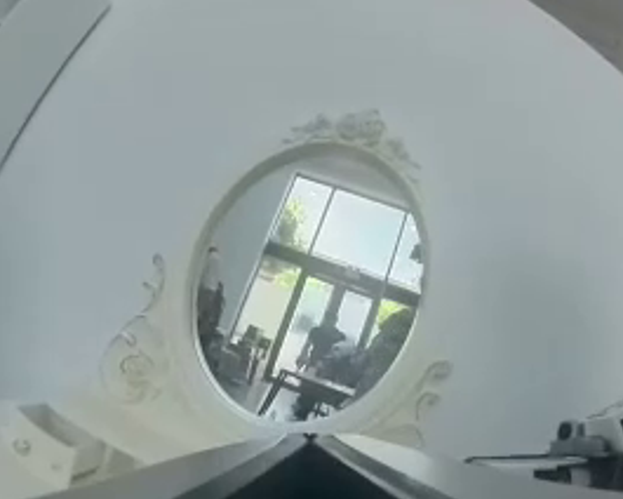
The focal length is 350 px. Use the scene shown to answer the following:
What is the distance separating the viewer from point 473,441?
1.845 feet

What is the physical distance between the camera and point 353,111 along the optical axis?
76.3cm

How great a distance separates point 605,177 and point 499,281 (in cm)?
42.0

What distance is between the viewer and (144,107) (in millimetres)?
841

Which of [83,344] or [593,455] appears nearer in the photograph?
[593,455]

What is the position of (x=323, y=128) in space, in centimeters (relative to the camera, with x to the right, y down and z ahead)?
(2.4, -25.8, 73.3)

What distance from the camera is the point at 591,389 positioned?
0.573m

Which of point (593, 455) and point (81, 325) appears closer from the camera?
point (593, 455)

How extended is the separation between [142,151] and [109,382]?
1.730 ft

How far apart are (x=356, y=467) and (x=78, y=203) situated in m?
0.921

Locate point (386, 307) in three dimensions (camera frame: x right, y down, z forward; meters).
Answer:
(0.147, 0.113, 0.677)

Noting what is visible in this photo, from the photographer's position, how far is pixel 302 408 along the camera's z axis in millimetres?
633

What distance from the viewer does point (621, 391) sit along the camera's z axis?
567mm

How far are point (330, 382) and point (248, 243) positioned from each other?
0.326 m

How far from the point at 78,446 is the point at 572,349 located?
2.956 ft

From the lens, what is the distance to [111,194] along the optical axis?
0.772 m

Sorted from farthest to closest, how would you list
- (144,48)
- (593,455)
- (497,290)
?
(144,48)
(497,290)
(593,455)

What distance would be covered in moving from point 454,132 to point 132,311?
0.800 metres

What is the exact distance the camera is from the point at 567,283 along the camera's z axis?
0.638 meters

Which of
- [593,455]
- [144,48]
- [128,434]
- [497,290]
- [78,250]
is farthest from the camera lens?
[144,48]

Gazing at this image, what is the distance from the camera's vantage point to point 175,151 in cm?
78.8

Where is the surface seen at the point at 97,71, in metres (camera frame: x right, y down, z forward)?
(-0.637, -0.531, 0.909)

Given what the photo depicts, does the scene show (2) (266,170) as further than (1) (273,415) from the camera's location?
Yes
